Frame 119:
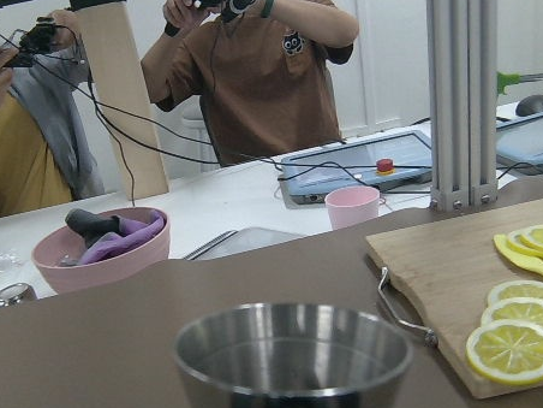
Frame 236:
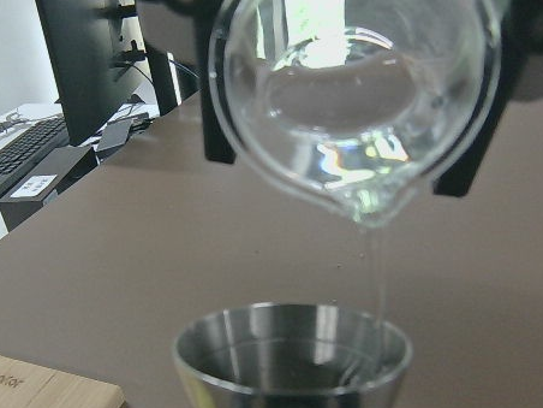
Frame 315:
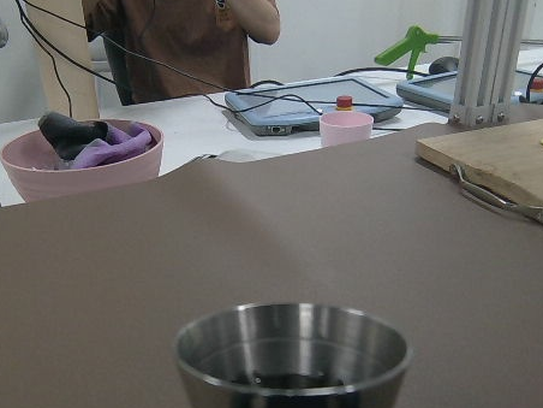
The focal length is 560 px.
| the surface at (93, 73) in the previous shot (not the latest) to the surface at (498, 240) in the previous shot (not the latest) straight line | 27.3 inches |
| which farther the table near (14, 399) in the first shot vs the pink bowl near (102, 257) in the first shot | the pink bowl |
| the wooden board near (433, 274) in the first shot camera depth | 19.5 inches |
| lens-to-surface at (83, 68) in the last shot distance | 40.8 inches |
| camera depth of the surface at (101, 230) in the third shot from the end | 30.8 inches |
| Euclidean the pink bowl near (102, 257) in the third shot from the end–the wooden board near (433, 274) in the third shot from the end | 16.8 inches |
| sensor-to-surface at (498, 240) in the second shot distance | 23.7 inches |
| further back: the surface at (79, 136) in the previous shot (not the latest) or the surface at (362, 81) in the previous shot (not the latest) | the surface at (79, 136) in the previous shot (not the latest) |
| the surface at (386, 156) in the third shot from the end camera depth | 42.9 inches |
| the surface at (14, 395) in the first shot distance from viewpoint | 17.9 inches |
